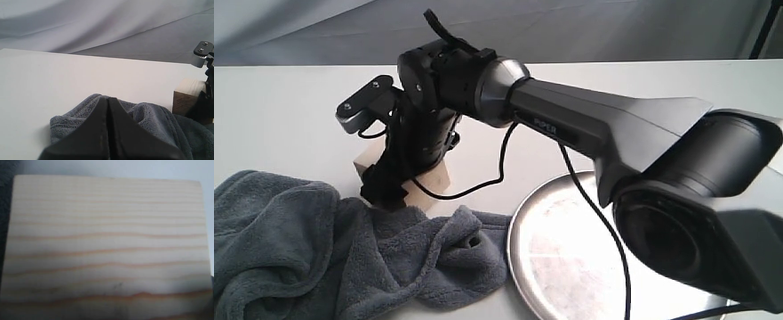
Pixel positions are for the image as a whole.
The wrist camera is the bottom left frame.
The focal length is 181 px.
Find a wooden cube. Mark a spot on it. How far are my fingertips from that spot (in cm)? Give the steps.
Where the fingertips would meet: pixel (104, 275), depth ≈ 12.0 cm
Wooden cube: pixel (102, 247), depth ≈ 6.4 cm
Forward = object depth - fingertip depth = 6.4 - 12.0 = -5.6 cm
Right of the fingertips ≈ -0.1 cm
Down from the fingertips ≈ -2.6 cm
Straight-line distance = √(forward² + right² + down²) = √((-5.6)² + (-0.1)² + (-2.6)²) = 6.2 cm
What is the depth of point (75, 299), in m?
0.057
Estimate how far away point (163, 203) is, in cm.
7.3
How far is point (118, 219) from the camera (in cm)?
6.8
